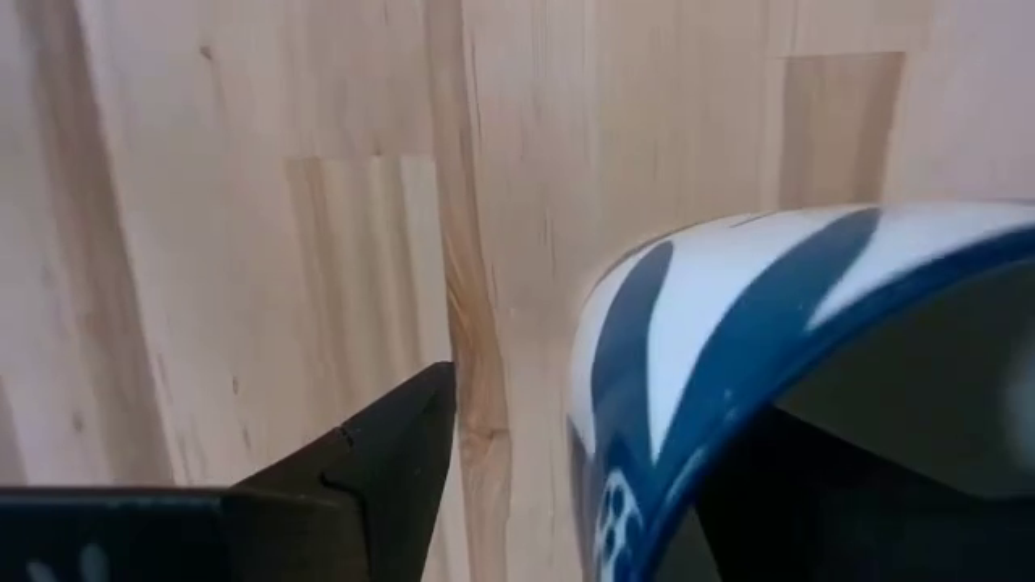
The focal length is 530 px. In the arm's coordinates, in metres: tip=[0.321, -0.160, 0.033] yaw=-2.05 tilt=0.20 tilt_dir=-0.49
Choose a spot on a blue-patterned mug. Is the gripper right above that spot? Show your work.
Blue-patterned mug: at (781, 358)
Going straight down, the gripper lands at: (569, 386)
Offset right in the picture ≈ 0.013 m
Offset up in the picture ≈ 0.023 m
Picture right, in the arm's axes = (cos(yaw), sin(yaw)) = (cos(-2.05), sin(-2.05)) = (-0.461, -0.887)
Picture up, in the arm's axes = (-sin(yaw), cos(yaw)) = (0.887, -0.461)
Move = offset right × picture right + offset up × picture up = 0.013 × (-0.461, -0.887) + 0.023 × (0.887, -0.461) = (0.014, -0.022) m
Target = tip + move = (0.321, -0.160) + (0.014, -0.022) = (0.335, -0.182) m
Distance to move = √(0.014² + (-0.022)²) = 0.026 m
Lined up (within 0.02 m)? 0.026 ≥ 0.02, so no
